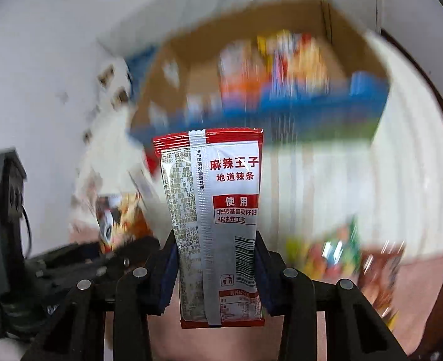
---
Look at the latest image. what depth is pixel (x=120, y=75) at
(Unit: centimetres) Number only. 126.7
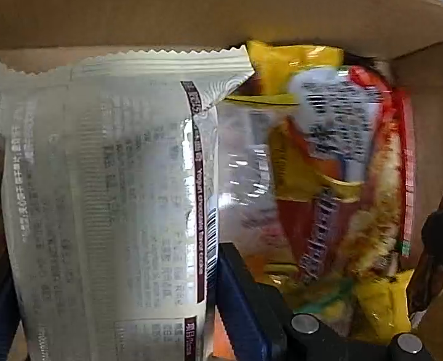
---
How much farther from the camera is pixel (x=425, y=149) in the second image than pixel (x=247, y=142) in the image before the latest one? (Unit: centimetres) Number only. 19.6
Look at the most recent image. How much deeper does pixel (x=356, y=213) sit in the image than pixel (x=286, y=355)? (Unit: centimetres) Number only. 16.4
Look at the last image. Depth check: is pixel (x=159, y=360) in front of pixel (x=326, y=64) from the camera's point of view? Yes.
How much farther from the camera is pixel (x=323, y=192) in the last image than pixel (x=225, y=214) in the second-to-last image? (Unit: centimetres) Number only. 14.7
